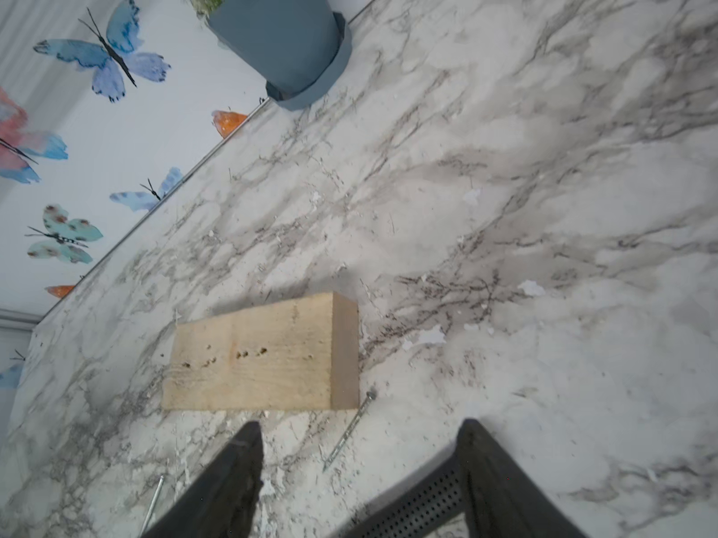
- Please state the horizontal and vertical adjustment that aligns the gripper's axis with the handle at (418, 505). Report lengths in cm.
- Right 3.9 cm, down 11.1 cm.
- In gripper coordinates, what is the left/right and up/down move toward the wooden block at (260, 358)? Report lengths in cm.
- Left 7.6 cm, down 8.3 cm.
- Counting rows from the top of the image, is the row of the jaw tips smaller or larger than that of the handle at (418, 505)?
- Smaller.
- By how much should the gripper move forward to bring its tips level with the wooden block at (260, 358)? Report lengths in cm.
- 12.5 cm.
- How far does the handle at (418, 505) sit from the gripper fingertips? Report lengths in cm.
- 12.4 cm.
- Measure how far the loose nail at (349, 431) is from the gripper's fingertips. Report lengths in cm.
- 14.7 cm.
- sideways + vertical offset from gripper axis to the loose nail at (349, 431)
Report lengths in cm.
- Left 0.4 cm, down 11.7 cm.
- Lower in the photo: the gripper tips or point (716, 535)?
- Point (716, 535).
